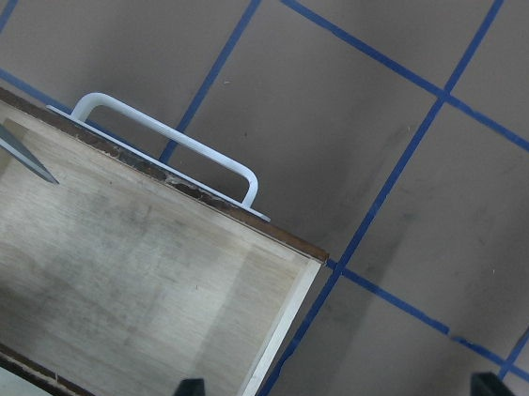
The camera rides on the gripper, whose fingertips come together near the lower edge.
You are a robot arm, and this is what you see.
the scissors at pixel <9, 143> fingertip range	11.3 inches.
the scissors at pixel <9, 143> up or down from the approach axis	Up.
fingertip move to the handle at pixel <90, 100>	7.4 inches to the left, 5.5 inches up and 8.4 inches forward.
